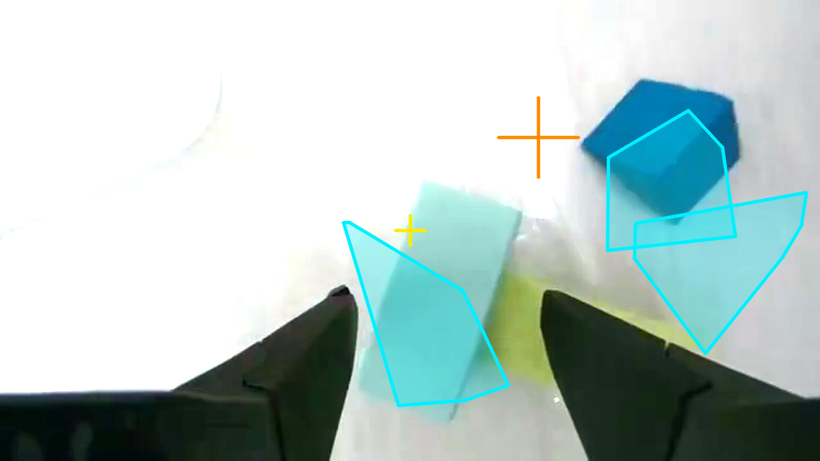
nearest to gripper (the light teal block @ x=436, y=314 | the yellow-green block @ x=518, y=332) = light teal block
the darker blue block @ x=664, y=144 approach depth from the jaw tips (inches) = 0.9
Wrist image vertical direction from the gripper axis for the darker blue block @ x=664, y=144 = up
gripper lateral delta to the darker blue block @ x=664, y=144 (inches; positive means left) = -2.4
